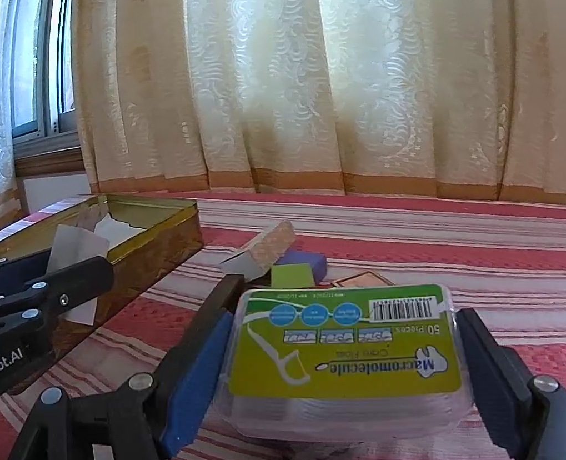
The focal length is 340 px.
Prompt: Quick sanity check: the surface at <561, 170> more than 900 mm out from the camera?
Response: No.

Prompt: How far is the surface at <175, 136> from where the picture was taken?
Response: 595 mm.

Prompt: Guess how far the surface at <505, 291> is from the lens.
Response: 250 mm.

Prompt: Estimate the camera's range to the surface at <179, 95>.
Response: 559 mm.

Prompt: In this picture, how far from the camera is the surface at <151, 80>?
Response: 561 mm.

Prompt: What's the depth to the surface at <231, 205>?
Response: 546 mm.

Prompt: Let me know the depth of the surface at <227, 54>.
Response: 519 mm.

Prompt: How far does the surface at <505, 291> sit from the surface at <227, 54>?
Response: 530 mm.

